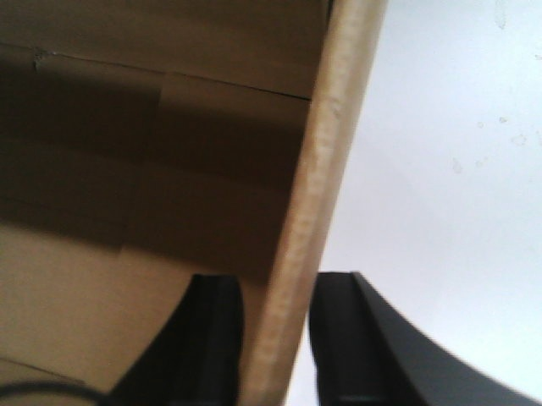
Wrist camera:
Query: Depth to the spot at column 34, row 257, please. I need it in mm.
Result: Somewhere near 343 mm.
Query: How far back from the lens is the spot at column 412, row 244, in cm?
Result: Close to 33.5 cm.
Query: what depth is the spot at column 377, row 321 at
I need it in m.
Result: Estimated at 0.085 m.
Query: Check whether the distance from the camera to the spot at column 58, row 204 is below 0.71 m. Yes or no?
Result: yes
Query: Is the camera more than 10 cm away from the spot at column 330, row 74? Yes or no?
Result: no
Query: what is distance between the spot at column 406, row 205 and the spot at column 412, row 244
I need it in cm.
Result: roughly 3.1 cm
